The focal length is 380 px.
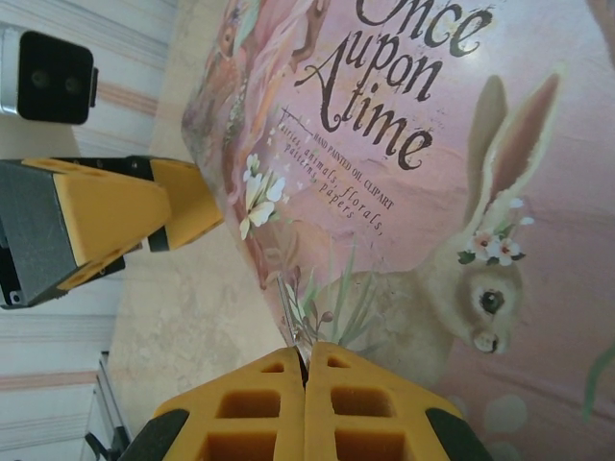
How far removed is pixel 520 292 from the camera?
74 millimetres

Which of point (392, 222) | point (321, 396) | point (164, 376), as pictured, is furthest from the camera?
point (164, 376)

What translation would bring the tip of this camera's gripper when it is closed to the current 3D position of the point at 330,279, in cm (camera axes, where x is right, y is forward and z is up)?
(0.7, 1.6, 1.9)

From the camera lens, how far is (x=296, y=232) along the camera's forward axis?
0.12m

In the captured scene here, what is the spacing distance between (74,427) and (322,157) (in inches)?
33.17

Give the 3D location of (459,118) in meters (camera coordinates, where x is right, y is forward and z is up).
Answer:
(0.036, 0.089, 0.026)

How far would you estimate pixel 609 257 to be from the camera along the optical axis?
64 mm

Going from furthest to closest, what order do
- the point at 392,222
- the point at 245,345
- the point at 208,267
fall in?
the point at 208,267 > the point at 245,345 > the point at 392,222

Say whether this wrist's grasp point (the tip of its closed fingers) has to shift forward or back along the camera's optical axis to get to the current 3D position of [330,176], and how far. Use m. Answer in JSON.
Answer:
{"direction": "forward", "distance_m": 0.023}

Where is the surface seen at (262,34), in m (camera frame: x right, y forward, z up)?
(-0.019, 0.165, 0.085)

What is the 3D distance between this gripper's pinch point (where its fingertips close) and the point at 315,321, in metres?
0.02

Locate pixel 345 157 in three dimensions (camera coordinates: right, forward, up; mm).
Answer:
(12, 113, 21)

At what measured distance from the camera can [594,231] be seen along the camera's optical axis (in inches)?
2.64

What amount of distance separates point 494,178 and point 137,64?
75.0 cm

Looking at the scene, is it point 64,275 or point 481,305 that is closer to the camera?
point 481,305

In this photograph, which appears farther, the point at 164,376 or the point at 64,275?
the point at 164,376

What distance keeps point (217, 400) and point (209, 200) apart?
0.563ft

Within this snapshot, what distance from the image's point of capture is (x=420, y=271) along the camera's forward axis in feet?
0.29

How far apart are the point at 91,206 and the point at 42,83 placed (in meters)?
0.09

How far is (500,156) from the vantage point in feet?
0.27

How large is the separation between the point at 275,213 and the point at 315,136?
0.03 metres

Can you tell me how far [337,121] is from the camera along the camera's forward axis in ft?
0.39

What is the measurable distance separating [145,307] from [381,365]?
0.51 m

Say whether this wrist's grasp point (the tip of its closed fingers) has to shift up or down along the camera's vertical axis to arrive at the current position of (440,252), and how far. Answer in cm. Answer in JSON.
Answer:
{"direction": "up", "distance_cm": 2.8}

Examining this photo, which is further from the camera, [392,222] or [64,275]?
[64,275]

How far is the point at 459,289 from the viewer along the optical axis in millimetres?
82

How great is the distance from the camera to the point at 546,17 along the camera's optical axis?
78 millimetres
